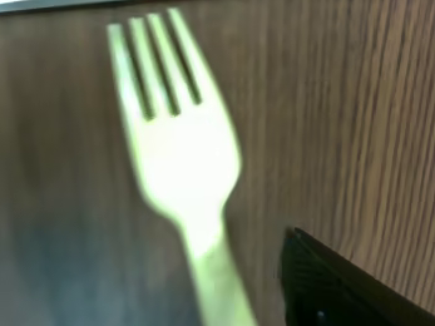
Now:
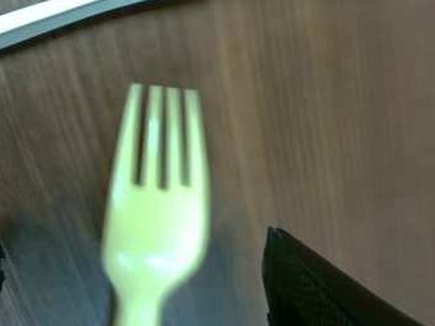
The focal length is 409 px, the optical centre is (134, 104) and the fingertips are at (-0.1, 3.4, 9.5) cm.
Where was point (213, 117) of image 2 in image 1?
[368, 96]
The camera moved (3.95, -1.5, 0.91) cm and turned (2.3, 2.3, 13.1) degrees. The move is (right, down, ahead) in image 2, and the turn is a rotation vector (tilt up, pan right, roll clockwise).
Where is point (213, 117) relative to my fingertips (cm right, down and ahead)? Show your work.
Same point in image 1: (368, 96)
Lens distortion: small
Without the rotation = (368, 96) rotated by (-2.3, -2.3, -13.1) degrees = (340, 63)
Parallax in x = 340 - 213 = 127 px
Pixels from centre = 340 - 134 = 206 px
Depth = (focal length * move right - pixels from centre * move ahead) / parallax = (409 * 3.95 - 206 * 0.91) / 127 = (1615.55 - 187.46) / 127 = 1428.09 / 127 = 11.2 cm
Right of the camera = (x - centre x) * depth / focal length = (213 - 134) * 11.2 / 409 = 2.2 cm
Down from the camera = (y - centre y) * depth / focal length = (117 - 104) * 11.2 / 409 = 0.4 cm
From the fingertips = (right, down, depth) - fingertips = (2.2, 0.4, 11.2) - (-0.1, 3.4, 9.5) = (2.3, -3.0, 1.7) cm
Is that point where the fingertips would close? no
